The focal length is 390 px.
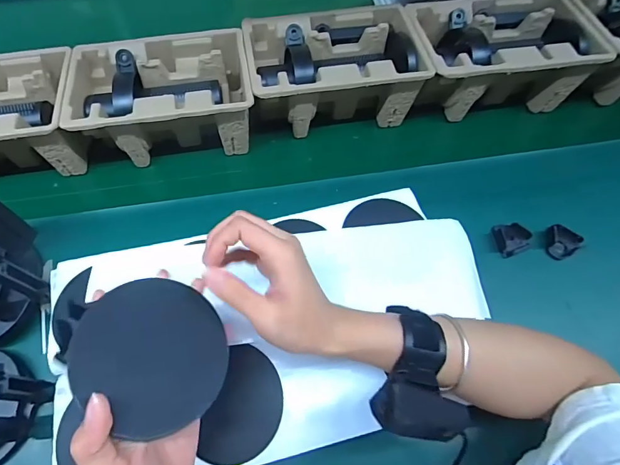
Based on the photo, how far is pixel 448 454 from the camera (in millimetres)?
390

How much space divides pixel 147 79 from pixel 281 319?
1.247ft

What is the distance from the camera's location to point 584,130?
674 mm

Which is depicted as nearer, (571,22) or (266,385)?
(266,385)

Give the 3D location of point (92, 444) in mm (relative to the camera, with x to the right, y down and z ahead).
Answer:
(-119, 114, 213)

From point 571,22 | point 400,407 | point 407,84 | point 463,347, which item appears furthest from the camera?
point 571,22

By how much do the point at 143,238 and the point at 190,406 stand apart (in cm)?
31.2

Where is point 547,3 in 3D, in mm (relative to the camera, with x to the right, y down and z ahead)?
(328, -323, 557)

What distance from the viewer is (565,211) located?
753 millimetres

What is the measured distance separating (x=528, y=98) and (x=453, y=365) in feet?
1.470

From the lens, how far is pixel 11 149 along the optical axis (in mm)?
454

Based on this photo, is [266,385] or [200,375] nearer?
[200,375]

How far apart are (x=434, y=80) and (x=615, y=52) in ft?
0.716

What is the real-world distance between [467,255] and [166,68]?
43.5cm

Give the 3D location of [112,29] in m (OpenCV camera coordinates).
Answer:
(-0.617, -0.630, 1.086)

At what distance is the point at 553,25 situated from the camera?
0.554 meters

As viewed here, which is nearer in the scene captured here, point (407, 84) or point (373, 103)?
point (407, 84)

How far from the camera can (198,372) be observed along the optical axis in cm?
26.4

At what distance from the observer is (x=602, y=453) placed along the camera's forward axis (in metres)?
0.301

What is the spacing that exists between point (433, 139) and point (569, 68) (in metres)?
0.182

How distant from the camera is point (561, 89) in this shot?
0.562 m

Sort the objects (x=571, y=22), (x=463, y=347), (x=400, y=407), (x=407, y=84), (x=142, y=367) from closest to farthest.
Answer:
(x=142, y=367), (x=400, y=407), (x=463, y=347), (x=407, y=84), (x=571, y=22)

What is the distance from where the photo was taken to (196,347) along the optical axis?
26.7 cm
